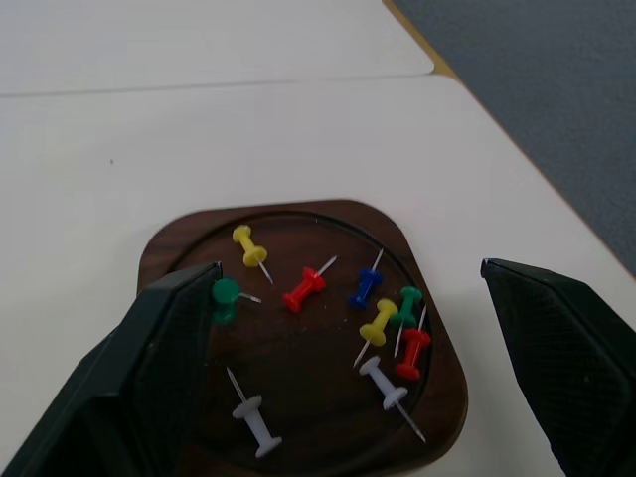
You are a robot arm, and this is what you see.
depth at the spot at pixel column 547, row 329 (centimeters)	7.5
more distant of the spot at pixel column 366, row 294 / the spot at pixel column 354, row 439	spot at pixel column 366, row 294
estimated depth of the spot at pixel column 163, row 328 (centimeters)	6.6
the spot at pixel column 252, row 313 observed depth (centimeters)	14.0
